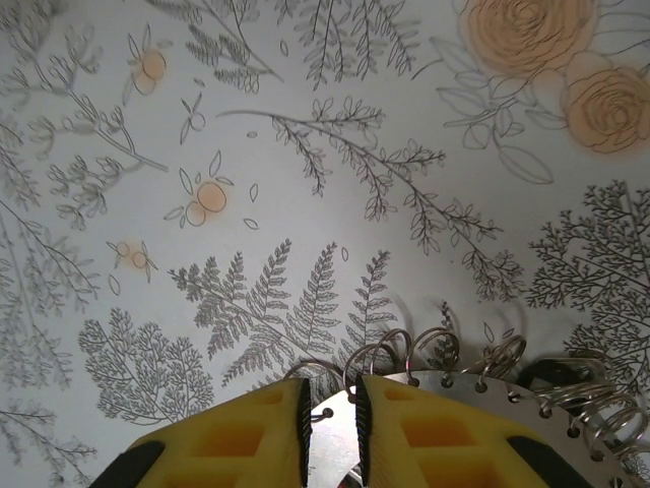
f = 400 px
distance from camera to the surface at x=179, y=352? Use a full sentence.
Looking through the camera, the surface at x=179, y=352 is about 6.7 in away.
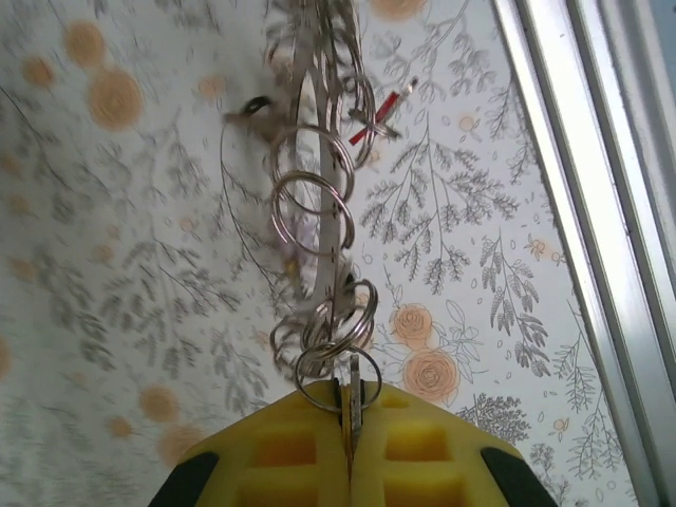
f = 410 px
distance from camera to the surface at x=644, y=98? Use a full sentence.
Looking through the camera, the surface at x=644, y=98 is about 10.3 in away.
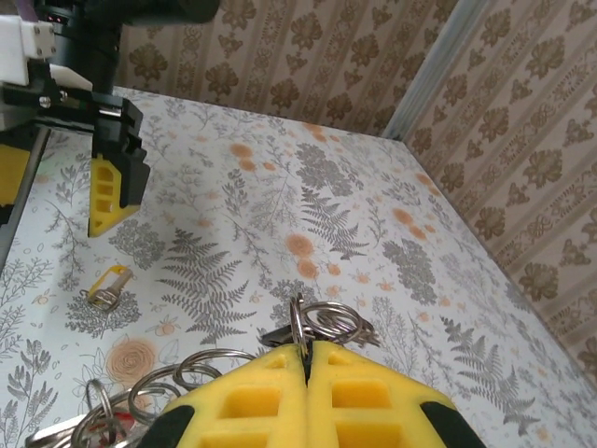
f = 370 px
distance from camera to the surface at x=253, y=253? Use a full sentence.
Looking through the camera, the surface at x=253, y=253 is about 18.2 in away.
